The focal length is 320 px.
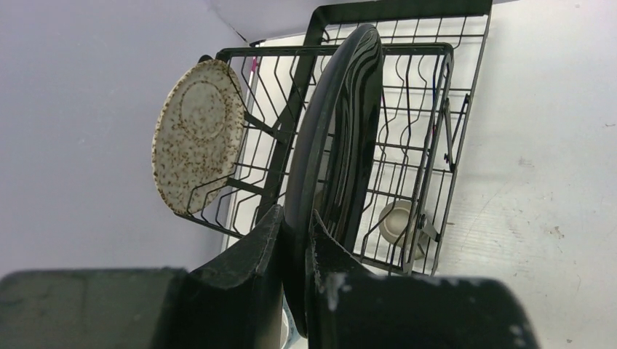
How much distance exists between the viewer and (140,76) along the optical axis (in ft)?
1.594

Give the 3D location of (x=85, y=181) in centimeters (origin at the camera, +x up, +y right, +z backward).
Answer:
(-0.4, -30.2, -42.6)

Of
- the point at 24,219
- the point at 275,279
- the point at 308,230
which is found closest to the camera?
the point at 275,279

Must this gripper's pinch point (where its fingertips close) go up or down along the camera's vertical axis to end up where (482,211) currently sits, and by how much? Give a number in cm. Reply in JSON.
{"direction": "down", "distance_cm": 3.0}

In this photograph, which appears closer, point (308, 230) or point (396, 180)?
point (308, 230)

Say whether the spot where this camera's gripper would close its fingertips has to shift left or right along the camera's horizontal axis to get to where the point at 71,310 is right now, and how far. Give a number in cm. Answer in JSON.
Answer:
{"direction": "left", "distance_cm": 1.8}

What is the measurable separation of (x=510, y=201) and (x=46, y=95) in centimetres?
61.4

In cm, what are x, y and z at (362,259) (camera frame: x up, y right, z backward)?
(-11.9, 8.2, -45.9)

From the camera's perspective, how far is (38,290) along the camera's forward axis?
0.032 meters

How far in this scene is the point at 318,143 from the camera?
10.8 cm

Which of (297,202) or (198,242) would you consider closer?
(297,202)

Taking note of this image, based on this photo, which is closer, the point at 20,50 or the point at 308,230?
the point at 308,230

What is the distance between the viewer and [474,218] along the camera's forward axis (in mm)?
442

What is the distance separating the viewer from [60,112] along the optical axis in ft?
1.291

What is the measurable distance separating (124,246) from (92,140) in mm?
166

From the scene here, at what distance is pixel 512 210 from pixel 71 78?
610 millimetres

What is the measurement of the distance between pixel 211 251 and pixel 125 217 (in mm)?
201

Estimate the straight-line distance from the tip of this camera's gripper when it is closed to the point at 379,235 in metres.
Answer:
0.365

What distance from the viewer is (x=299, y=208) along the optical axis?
10.9 cm

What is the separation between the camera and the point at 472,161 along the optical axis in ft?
1.507

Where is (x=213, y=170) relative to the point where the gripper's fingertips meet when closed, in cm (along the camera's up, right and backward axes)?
(2.6, -10.6, -22.7)

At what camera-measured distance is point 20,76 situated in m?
0.358

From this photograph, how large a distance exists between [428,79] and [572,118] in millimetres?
201

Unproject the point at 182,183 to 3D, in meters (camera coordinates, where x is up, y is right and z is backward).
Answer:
(-0.006, -0.136, -0.342)

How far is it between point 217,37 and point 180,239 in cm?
40.2

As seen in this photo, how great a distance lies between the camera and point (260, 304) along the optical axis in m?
0.062

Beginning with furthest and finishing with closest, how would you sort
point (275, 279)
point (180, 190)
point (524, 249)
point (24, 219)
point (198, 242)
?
point (198, 242) > point (524, 249) > point (24, 219) > point (180, 190) > point (275, 279)
